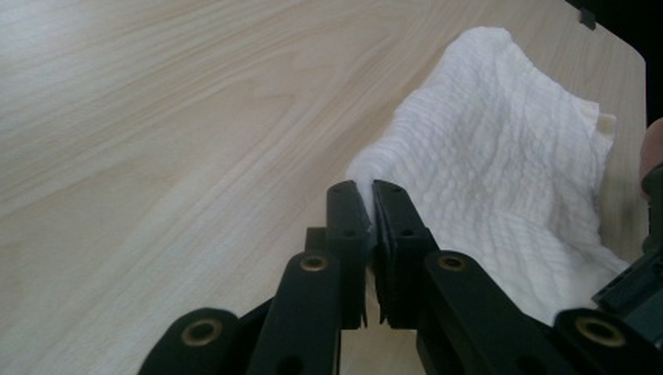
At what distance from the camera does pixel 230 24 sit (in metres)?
0.204

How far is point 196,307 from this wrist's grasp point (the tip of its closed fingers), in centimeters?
7.0

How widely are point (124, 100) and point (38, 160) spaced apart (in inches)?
1.67

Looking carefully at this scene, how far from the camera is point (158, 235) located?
132 mm

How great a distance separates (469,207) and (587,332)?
0.130 meters

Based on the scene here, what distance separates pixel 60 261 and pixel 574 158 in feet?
0.929

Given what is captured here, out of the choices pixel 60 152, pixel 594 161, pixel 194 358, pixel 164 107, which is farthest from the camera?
pixel 594 161

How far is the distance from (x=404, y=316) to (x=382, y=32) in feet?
0.758

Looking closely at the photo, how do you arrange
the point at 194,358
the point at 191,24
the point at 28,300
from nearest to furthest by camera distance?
the point at 194,358
the point at 28,300
the point at 191,24

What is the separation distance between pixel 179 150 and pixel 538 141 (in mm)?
213

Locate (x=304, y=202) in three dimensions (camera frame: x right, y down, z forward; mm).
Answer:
(-13, 7, 160)

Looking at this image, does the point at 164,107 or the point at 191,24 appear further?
the point at 191,24

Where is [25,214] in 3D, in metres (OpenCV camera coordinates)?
(-0.109, 0.010, 0.120)

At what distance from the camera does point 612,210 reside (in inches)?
9.27

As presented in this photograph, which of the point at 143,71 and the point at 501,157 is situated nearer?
the point at 143,71

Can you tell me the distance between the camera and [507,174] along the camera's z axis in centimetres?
20.3

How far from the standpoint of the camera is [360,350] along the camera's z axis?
136 millimetres

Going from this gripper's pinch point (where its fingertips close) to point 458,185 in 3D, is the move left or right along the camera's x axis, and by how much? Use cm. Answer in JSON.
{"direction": "right", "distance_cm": 5.9}

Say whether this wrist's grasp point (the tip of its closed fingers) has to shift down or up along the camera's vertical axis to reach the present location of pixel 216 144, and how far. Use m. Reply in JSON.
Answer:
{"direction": "up", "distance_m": 0.028}

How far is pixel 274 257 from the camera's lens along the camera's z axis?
0.143 meters

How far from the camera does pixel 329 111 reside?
19.5cm

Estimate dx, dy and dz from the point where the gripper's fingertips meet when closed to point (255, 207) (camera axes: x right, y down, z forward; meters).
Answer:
(-0.043, 0.001, 0.037)

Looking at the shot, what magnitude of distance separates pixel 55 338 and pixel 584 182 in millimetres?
286

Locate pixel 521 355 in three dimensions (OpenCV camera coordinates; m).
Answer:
(0.027, 0.023, 0.047)

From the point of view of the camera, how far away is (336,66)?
21.7 centimetres

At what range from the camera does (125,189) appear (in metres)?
0.136

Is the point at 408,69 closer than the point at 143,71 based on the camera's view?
No
